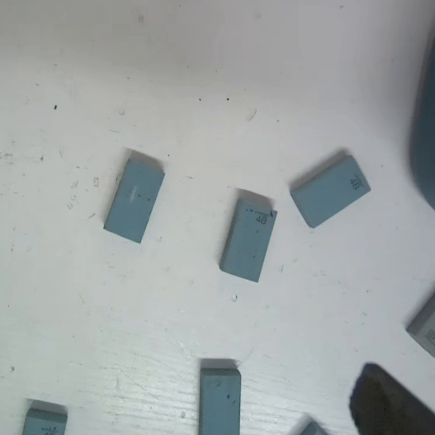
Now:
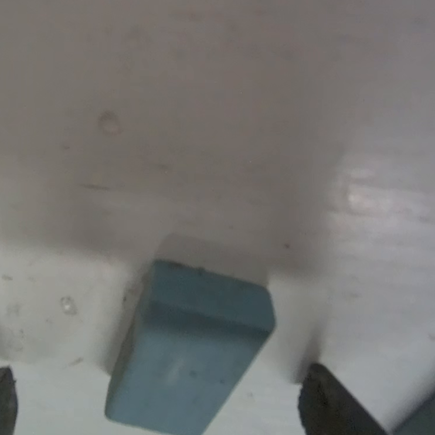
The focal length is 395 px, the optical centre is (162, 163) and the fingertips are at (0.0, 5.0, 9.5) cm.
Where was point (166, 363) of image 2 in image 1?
[130, 191]
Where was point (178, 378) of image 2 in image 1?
[134, 198]
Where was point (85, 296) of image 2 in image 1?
[102, 177]
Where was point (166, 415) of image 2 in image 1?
[128, 224]
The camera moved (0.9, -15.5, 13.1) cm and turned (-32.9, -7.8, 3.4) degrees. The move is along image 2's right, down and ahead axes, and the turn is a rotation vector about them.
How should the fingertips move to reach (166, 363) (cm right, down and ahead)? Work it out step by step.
Same point in image 1: (130, 191)
Lens distortion: small
Corrected for the turn = (130, 191) rotated by (32.9, 7.8, -3.4) degrees = (179, -54)
Parallax in y = -54 - 363 = -417 px
Pixels from centre = -54 - 163 = -217 px
Depth = (focal length · move down - pixels from centre · move ahead) / parallax = (395 · (-15.5) - (-217) · 13.1) / (-417) = (-6122.5 - (-2842.7)) / (-417) = -3279.8 / (-417) = 7.9 cm
Right of the camera ≈ 0.1 cm
Down from the camera ≈ 3.7 cm
Offset = (right, down, depth) - fingertips = (0.1, 3.7, 7.9) - (0.0, 5.0, 9.5) = (0.1, -1.3, -1.6) cm
Between the fingers? no
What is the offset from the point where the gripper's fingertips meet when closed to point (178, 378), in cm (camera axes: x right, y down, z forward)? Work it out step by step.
Same point in image 1: (134, 198)
Lens distortion: small
Corrected for the turn = (134, 198) rotated by (32.9, 7.8, -3.4) degrees = (184, -46)
Parallax in y = -46 - 378 = -424 px
Pixels from centre = -46 - 163 = -209 px
Depth = (focal length · move down - pixels from centre · move ahead) / parallax = (395 · (-15.5) - (-209) · 13.1) / (-424) = (-6122.5 - (-2737.9)) / (-424) = -3384.6 / (-424) = 8.0 cm
Right of the camera ≈ 0.3 cm
Down from the camera ≈ 4.1 cm
Offset = (right, down, depth) - fingertips = (0.3, 4.1, 8.0) - (0.0, 5.0, 9.5) = (0.3, -0.9, -1.5) cm
Between the fingers? maybe
